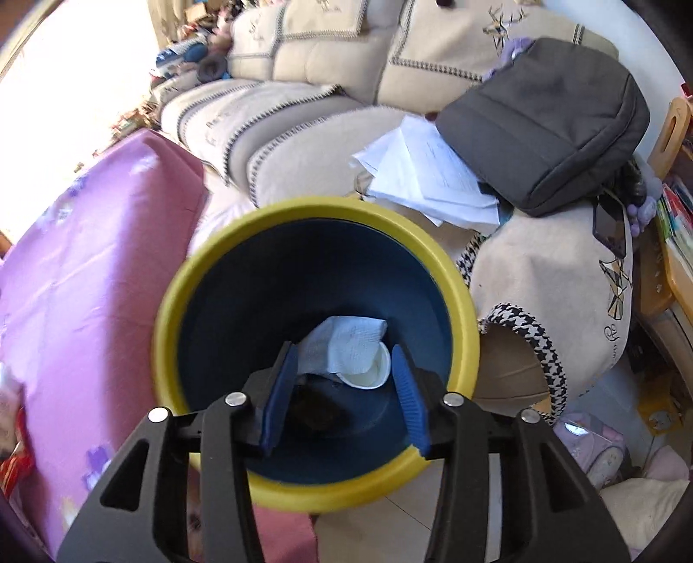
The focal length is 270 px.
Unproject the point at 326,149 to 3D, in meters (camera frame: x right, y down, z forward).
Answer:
(-0.041, -0.325, 0.589)

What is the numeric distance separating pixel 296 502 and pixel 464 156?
52.5cm

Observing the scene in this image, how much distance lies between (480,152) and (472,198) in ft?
0.28

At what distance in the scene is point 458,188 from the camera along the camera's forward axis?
0.39 meters

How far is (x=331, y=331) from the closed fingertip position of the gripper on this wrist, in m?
0.21

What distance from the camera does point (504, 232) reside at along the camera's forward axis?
34.0cm

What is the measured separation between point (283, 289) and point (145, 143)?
0.27 m

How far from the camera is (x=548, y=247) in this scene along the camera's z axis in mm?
270

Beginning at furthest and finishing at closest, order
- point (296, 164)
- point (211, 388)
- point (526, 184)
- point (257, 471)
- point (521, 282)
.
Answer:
point (296, 164), point (526, 184), point (521, 282), point (211, 388), point (257, 471)

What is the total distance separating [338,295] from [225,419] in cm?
25.1

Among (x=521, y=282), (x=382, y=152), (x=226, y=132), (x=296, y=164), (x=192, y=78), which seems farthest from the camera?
(x=192, y=78)

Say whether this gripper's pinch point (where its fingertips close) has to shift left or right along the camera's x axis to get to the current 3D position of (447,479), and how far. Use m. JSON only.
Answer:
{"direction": "right", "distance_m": 0.024}

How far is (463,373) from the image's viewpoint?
0.14 m

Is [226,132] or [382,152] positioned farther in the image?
[226,132]

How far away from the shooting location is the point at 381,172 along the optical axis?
15.73 inches

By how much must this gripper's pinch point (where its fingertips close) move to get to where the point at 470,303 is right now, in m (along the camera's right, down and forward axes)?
(0.083, -0.023, 0.032)

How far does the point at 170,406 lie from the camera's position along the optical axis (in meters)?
0.14

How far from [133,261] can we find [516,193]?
47.0 cm

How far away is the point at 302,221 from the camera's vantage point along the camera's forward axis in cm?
22.6

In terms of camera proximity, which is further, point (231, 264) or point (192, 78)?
point (192, 78)

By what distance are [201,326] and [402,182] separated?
34.1 cm

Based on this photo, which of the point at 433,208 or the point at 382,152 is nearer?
the point at 433,208

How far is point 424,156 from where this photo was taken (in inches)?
16.70

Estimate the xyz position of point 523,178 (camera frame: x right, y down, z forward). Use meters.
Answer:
(0.261, -0.152, 0.300)

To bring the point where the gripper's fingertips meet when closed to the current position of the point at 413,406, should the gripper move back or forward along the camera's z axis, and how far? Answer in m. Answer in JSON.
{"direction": "back", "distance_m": 0.049}

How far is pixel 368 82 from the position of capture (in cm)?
81.2

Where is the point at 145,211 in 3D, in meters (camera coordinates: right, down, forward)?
(-0.191, -0.070, 0.198)
